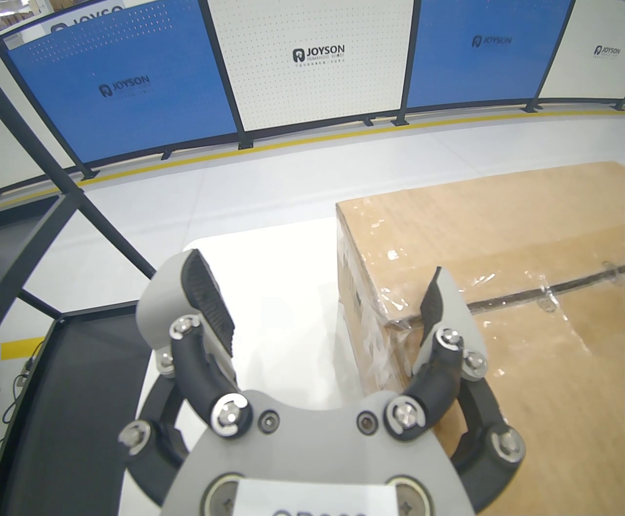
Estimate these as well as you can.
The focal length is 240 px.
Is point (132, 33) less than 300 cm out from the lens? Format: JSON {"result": true}
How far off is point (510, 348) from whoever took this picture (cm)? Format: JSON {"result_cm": 10.9}
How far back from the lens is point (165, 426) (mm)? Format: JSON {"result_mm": 72}
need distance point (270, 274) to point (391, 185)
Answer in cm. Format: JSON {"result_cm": 146.0}
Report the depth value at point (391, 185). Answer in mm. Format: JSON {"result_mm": 1597}
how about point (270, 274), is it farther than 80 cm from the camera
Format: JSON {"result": false}
